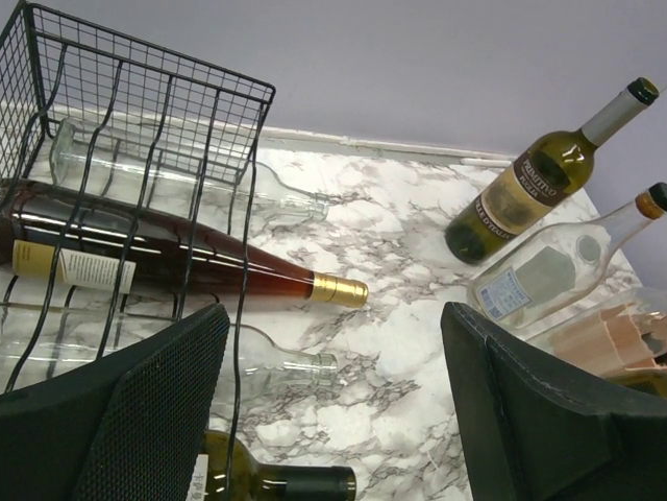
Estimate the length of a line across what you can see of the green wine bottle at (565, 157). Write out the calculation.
Actual size ≈ 28.9 cm
Endpoints: (450, 247), (655, 89)
Size in pixels = √((655 - 450)² + (247 - 89)²) = 259 px
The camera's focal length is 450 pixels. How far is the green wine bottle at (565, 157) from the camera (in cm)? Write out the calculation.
Depth = focal length · actual size / size in pixels = 450 · 28.9 / 259 = 50.2 cm
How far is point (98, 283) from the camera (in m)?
0.352
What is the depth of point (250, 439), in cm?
38.9
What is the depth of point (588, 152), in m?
0.478
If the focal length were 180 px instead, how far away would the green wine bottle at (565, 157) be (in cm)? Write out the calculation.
Depth = focal length · actual size / size in pixels = 180 · 28.9 / 259 = 20.1 cm
